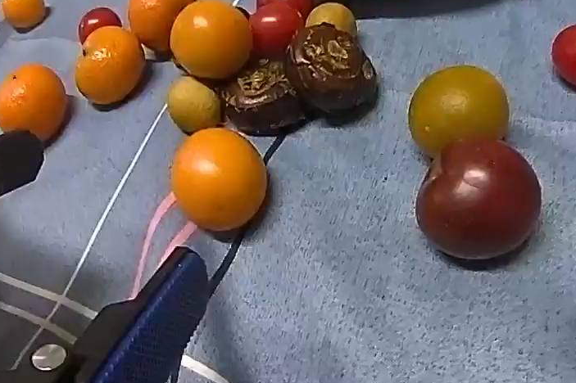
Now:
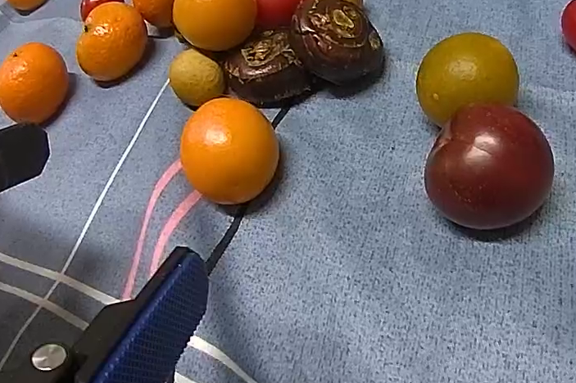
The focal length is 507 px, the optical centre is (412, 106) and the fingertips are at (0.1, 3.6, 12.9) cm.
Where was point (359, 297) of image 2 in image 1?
[353, 324]
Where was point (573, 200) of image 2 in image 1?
[561, 229]
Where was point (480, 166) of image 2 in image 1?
[469, 199]
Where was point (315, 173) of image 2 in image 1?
[310, 201]
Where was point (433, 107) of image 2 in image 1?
[425, 139]
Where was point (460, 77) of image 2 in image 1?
[451, 111]
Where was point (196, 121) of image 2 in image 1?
[193, 150]
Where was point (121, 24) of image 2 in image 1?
[119, 49]
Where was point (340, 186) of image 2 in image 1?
[334, 216]
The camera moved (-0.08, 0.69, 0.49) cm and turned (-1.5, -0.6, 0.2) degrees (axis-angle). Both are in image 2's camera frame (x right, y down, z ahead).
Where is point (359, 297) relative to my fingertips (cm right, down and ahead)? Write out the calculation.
Same point in image 1: (353, 324)
Lens distortion: too large to triangulate
Estimated depth: about 15.0 cm
Right of the camera: about -1.7 cm
Down from the camera: about 6.0 cm
From the fingertips = (right, down, depth) - fingertips = (-1.7, 6.0, 15.0) - (0.1, 3.6, 12.9) = (-1.8, 2.4, 2.1) cm
Between the fingers? no
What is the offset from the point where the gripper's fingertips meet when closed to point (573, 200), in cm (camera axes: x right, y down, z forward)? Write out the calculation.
Same point in image 1: (561, 229)
Lens distortion: too large to triangulate
Estimated depth: about 17.0 cm
Right of the camera: about 5.7 cm
Down from the camera: about 3.3 cm
From the fingertips = (right, down, depth) - fingertips = (5.7, 3.3, 17.0) - (0.1, 3.6, 12.9) = (5.6, -0.3, 4.1) cm
Between the fingers? no
